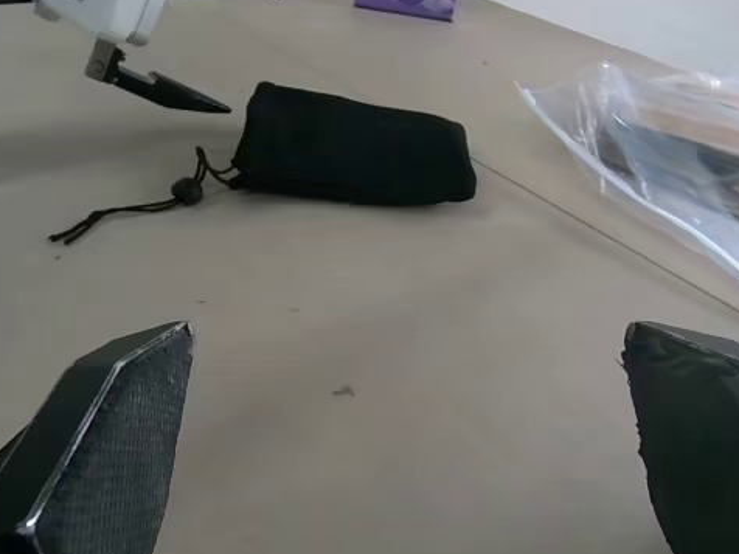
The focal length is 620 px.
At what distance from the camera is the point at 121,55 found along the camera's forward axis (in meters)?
0.322

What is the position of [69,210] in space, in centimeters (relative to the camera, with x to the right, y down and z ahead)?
(-15.2, -3.4, 30.2)

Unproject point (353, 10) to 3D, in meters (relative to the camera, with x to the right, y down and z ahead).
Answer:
(-0.019, -0.304, 0.696)

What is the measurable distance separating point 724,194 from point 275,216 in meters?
0.284

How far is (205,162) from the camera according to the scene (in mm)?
358

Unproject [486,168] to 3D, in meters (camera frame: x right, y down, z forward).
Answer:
(0.078, -0.072, 0.413)

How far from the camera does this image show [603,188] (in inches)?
15.68

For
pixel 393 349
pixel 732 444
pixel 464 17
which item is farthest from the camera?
pixel 464 17

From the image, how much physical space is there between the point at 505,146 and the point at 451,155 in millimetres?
83

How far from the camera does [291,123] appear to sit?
36.5cm

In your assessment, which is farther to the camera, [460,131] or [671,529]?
[460,131]

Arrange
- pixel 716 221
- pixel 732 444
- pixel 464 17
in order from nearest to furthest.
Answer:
pixel 732 444 → pixel 716 221 → pixel 464 17

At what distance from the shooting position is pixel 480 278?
0.308 metres

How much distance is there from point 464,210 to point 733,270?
0.495ft

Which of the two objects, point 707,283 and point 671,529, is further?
point 707,283

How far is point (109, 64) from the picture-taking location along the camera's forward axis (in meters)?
0.318

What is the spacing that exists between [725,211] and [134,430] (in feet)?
1.335

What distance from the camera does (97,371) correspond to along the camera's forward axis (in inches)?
2.88

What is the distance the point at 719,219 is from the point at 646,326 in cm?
33.7

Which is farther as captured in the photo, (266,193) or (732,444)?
(266,193)

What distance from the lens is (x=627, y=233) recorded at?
36.4 cm

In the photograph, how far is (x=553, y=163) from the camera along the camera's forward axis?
43.1 centimetres
